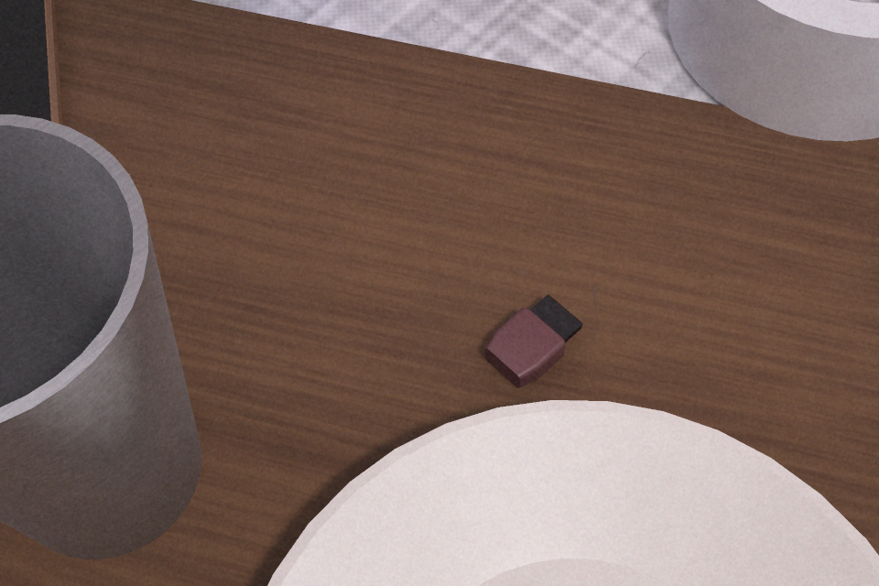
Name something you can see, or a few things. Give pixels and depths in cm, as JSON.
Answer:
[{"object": "cup", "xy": [125, 392], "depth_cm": 22.0}]

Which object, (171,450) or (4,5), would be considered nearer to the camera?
(171,450)

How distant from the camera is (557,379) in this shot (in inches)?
12.47

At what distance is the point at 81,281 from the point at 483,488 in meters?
0.116

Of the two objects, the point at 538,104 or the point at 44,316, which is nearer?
the point at 44,316

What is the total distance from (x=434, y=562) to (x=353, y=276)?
0.096m

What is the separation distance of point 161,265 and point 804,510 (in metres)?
0.201

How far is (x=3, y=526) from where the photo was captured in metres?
0.296

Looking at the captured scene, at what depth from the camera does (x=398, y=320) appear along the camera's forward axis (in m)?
0.327

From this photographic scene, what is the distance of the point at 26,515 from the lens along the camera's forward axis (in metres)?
0.245

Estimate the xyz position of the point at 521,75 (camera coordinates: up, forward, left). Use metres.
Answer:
(0.075, 0.376, -0.028)

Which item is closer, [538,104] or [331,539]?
[331,539]

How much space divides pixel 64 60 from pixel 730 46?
0.748 ft

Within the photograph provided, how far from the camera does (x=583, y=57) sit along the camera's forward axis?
383 mm

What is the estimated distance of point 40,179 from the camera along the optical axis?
241mm

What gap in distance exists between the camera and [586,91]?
37.2 centimetres

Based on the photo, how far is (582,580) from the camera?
11.12 inches

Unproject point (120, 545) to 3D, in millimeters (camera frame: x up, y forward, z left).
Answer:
(-66, 283, 83)
